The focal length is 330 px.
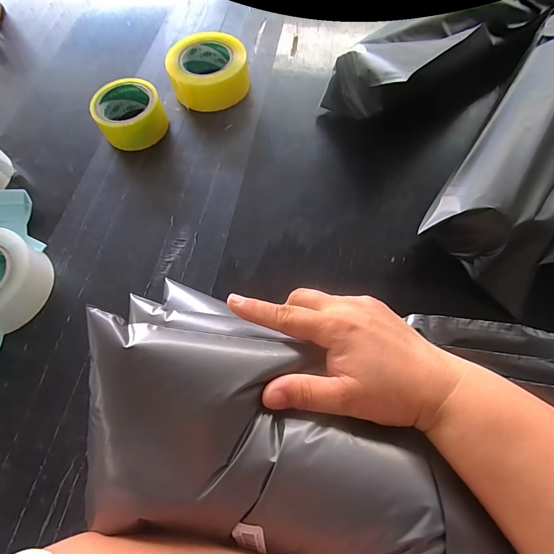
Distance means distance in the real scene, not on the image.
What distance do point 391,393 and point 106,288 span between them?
1.148ft

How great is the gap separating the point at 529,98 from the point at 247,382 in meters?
0.445

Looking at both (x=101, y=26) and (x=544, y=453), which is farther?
(x=101, y=26)

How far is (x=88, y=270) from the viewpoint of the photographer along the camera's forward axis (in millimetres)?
414

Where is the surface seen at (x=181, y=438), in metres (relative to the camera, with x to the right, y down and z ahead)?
(-0.058, 0.098, 0.201)

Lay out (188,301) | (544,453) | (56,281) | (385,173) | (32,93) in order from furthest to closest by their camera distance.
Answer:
(32,93) > (385,173) > (56,281) > (188,301) > (544,453)

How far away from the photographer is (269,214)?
44.6cm

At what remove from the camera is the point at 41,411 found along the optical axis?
0.347 metres

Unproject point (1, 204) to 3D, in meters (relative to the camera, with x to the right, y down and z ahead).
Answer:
(-0.347, -0.092, 0.415)

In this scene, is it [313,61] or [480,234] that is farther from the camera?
[313,61]

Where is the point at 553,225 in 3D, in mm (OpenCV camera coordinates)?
(302, -56, 361)

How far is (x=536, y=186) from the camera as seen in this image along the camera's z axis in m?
0.342

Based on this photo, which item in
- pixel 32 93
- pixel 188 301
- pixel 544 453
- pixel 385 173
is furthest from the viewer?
pixel 32 93

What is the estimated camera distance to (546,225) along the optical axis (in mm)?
358

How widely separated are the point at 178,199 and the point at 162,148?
3.94 inches

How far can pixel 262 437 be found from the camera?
0.210 metres

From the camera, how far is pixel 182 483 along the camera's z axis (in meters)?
0.200

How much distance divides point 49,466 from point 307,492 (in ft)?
0.920

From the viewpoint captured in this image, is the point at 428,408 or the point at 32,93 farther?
the point at 32,93

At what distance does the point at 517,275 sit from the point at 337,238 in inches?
8.13

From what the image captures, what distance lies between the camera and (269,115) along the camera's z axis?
50.9cm

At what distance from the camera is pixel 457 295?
404 mm

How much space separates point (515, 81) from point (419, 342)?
0.382m
